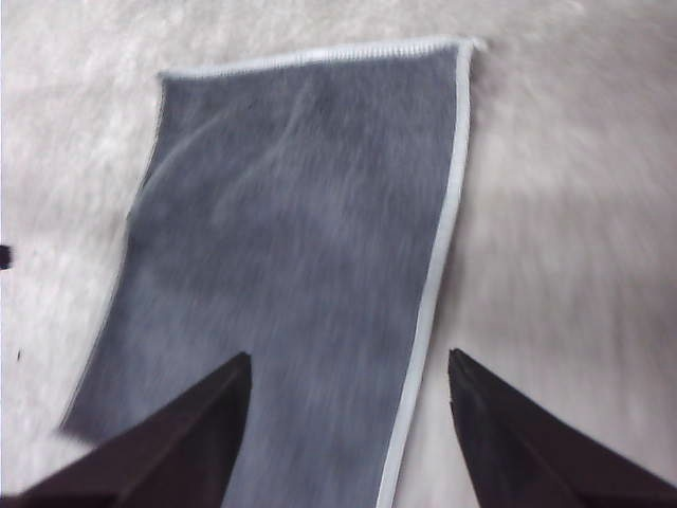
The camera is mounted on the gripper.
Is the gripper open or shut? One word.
Open
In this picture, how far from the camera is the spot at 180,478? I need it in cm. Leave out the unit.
8.2
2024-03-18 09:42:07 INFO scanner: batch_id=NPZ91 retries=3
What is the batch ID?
NPZ91
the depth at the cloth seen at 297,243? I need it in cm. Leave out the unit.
23.5
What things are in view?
A cloth, two black gripper fingers and a pale grey surface.
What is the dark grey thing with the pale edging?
It is a piece of cloth.
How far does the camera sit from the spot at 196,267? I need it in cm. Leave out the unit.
27.7
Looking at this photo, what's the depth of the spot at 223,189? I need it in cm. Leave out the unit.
27.7
